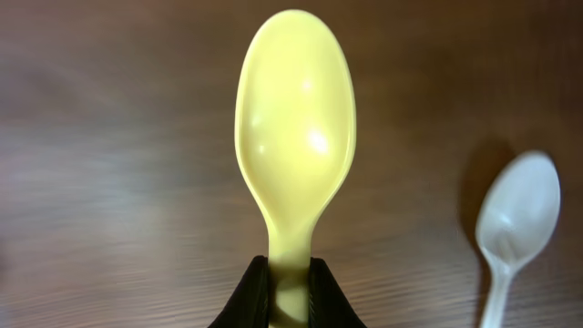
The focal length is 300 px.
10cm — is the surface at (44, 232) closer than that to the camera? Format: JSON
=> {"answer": false}
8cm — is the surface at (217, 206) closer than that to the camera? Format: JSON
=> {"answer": false}
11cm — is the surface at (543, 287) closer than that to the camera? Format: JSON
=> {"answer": false}
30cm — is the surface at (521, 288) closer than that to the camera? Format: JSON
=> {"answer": true}
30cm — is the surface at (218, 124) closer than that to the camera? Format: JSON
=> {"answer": true}
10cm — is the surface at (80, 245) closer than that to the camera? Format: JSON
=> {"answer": false}
